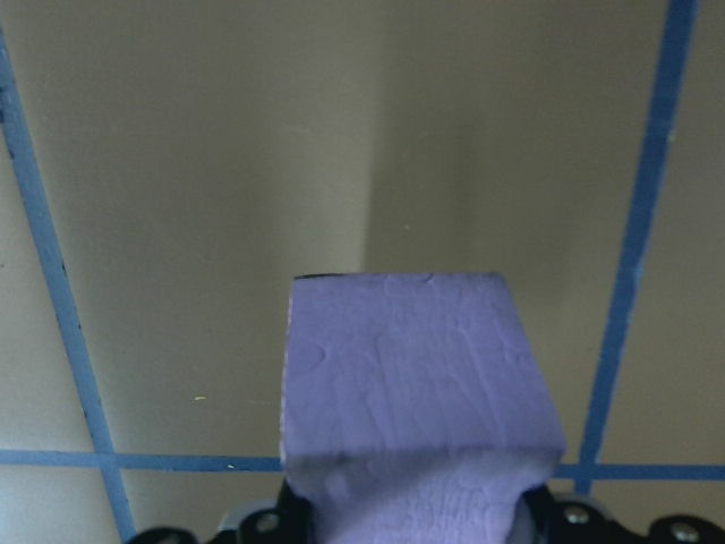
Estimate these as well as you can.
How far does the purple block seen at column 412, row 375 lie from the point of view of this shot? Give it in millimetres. around 123 millimetres
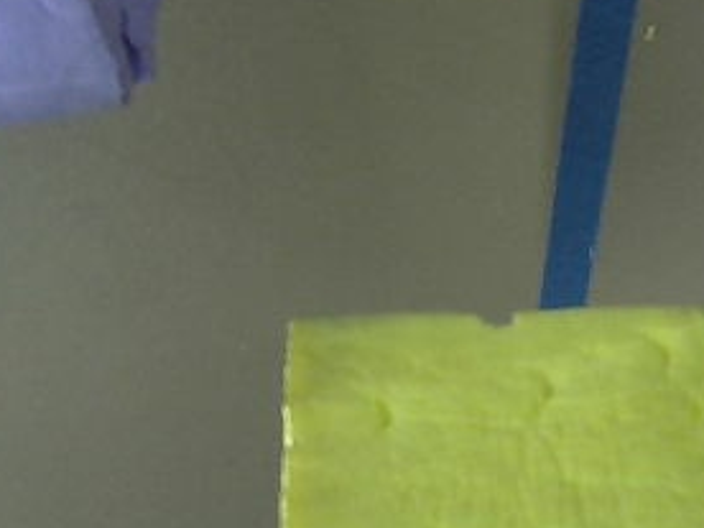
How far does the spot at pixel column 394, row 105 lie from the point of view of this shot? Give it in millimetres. around 211 millimetres
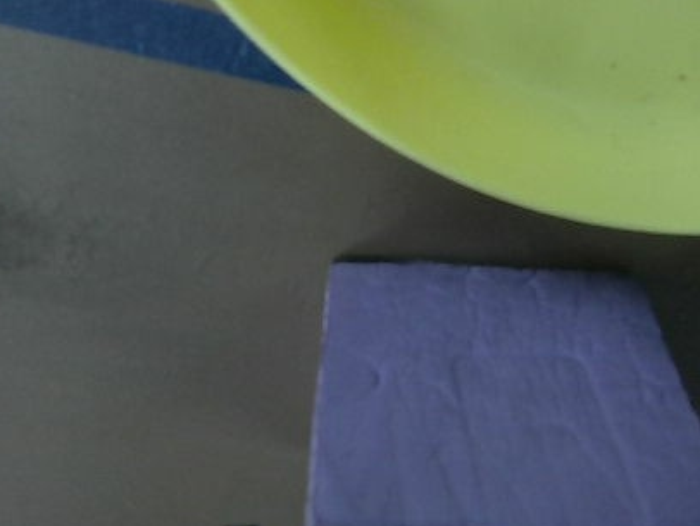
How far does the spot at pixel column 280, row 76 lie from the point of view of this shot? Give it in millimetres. around 134 millimetres
